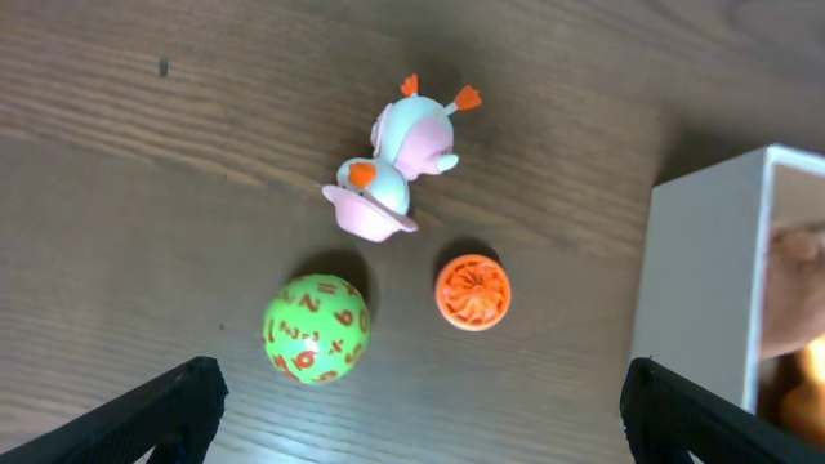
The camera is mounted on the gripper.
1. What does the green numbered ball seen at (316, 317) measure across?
about 5.9 centimeters
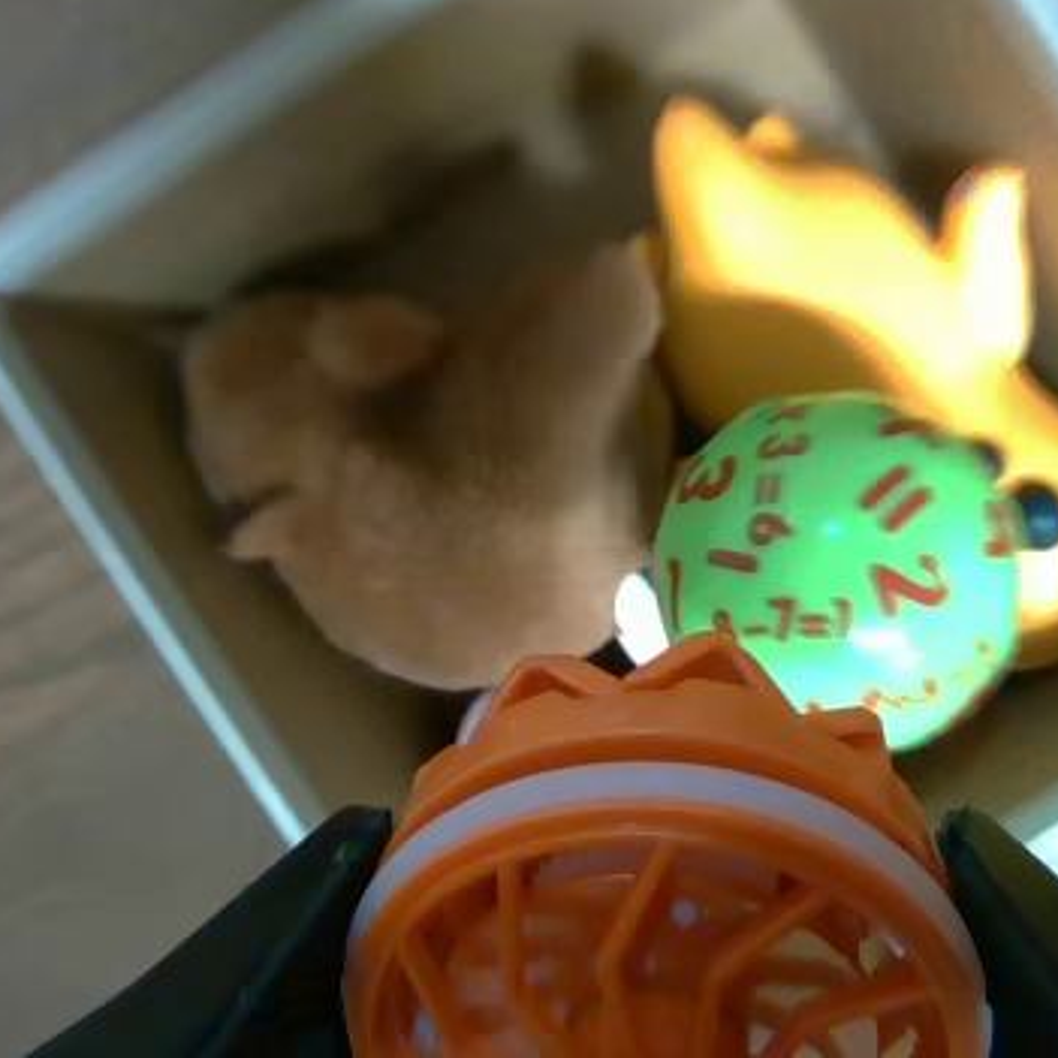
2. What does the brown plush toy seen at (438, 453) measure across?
about 8.6 centimeters
